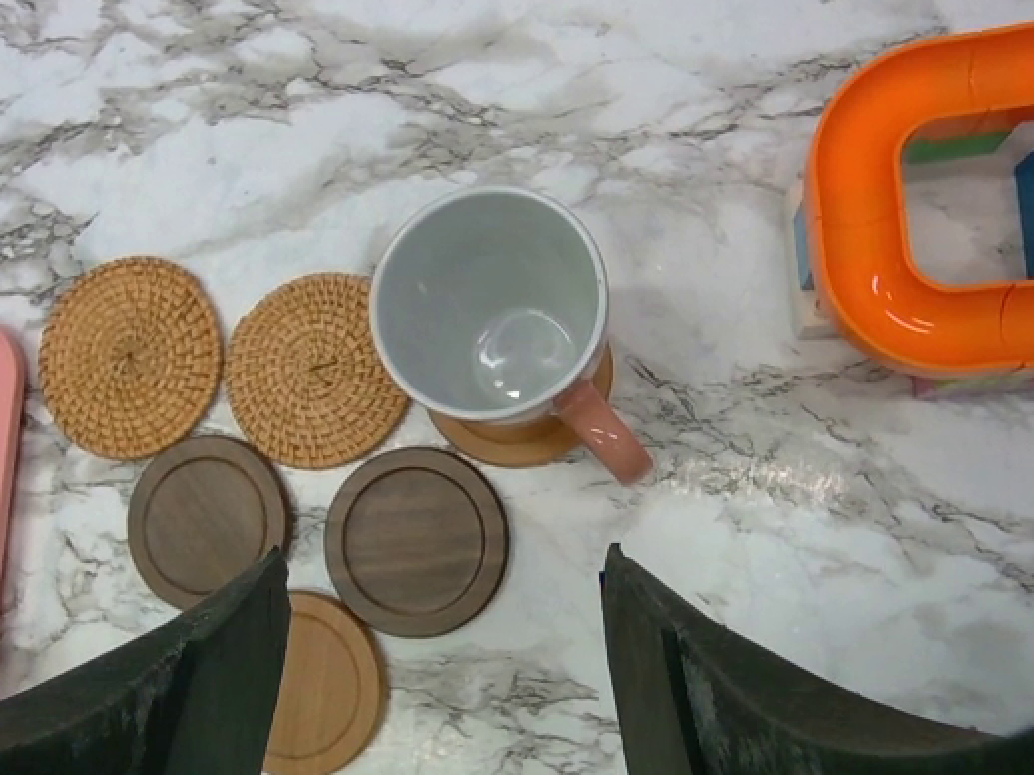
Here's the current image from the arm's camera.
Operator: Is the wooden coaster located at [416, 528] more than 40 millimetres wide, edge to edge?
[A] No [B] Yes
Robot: [B]
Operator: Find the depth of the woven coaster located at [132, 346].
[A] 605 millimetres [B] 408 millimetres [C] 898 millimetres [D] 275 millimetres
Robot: [B]
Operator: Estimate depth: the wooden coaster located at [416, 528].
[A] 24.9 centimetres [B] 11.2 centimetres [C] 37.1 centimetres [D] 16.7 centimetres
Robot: [C]
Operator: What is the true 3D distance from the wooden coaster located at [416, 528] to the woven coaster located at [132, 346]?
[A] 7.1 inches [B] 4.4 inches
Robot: [A]
